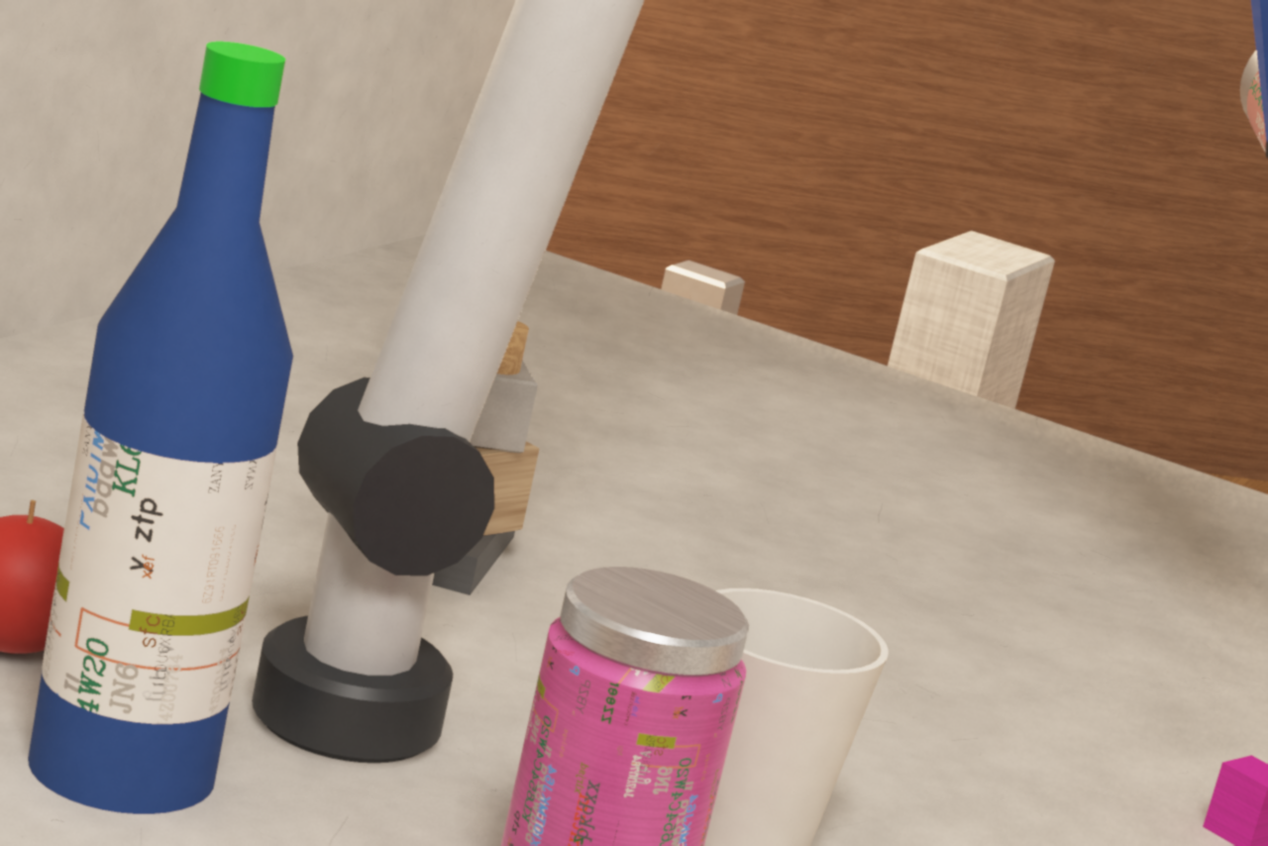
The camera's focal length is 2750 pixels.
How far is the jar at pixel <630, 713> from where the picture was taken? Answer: ~1004 mm.
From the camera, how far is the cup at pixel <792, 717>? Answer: ~1115 mm.
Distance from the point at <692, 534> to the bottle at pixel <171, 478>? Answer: ~539 mm.
